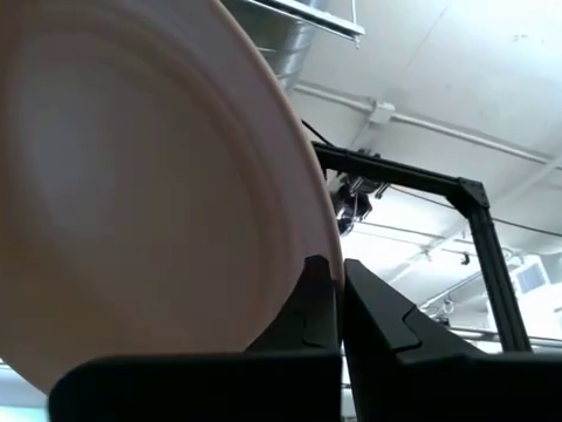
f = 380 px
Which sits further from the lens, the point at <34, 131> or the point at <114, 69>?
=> point at <34, 131>
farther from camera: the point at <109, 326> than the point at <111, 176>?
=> yes
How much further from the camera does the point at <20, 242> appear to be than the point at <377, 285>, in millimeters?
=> 96
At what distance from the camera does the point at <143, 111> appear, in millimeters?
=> 137
